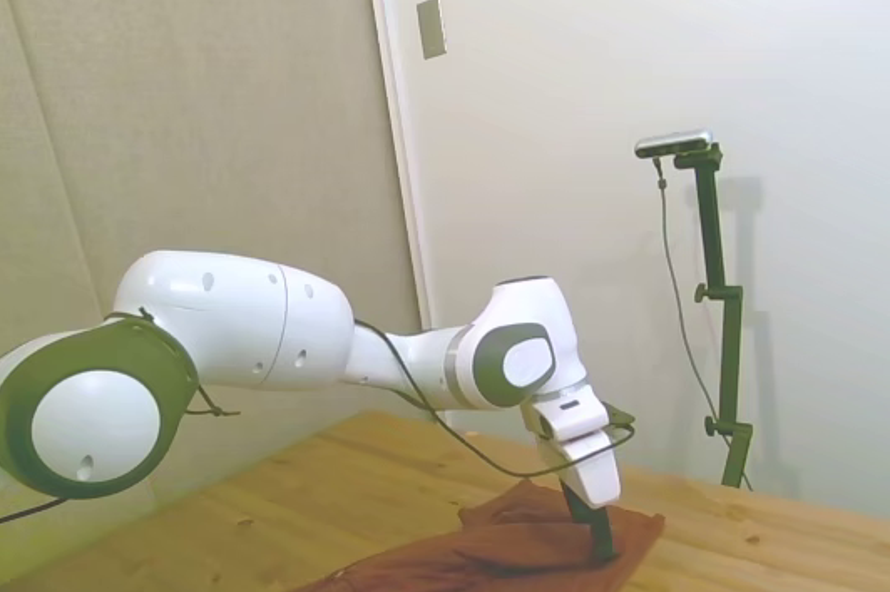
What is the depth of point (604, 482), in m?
0.693
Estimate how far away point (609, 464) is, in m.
0.694
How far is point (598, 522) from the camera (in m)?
0.749
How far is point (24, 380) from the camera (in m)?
0.378
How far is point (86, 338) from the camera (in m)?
0.410
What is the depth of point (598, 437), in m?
0.701
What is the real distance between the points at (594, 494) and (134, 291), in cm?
47.9
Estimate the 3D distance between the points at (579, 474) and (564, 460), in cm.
6.6
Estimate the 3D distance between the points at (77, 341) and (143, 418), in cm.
6.3
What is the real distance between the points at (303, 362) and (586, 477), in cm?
33.1
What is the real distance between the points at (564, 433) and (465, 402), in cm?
11.0
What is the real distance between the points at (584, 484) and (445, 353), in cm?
20.2
